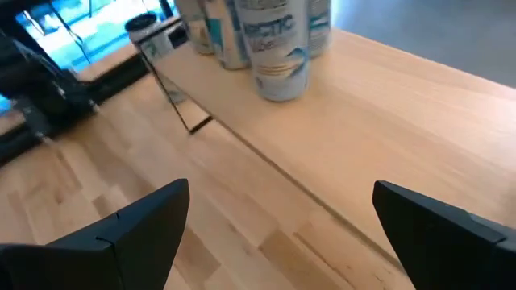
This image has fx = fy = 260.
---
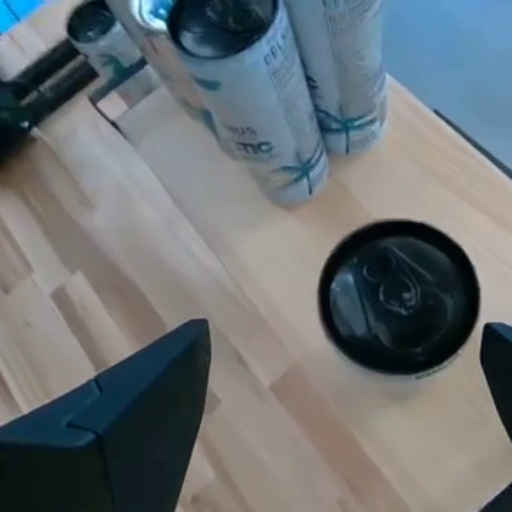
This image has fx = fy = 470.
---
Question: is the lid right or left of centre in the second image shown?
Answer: right

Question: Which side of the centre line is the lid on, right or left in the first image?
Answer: left

